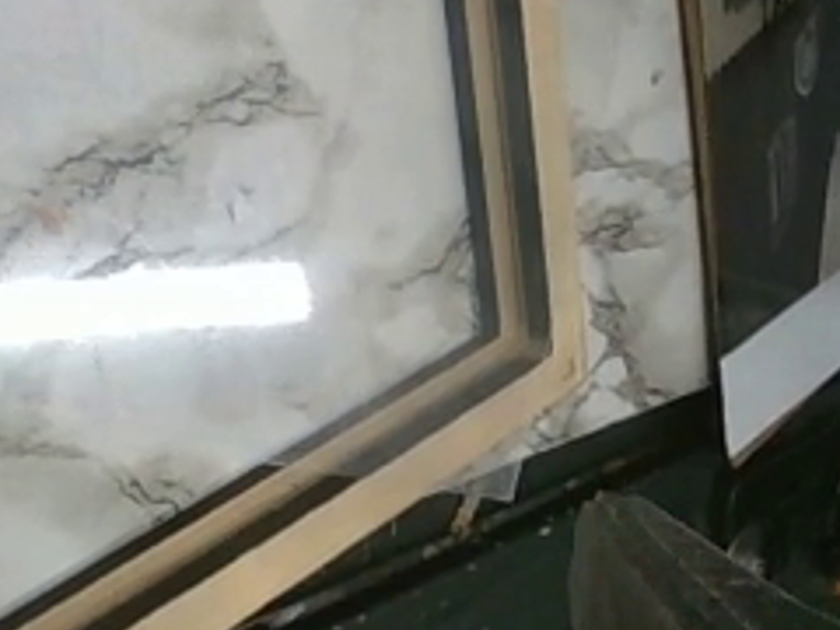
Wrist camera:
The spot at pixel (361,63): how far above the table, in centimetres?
0.0 centimetres.

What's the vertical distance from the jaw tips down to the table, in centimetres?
12.6 centimetres.

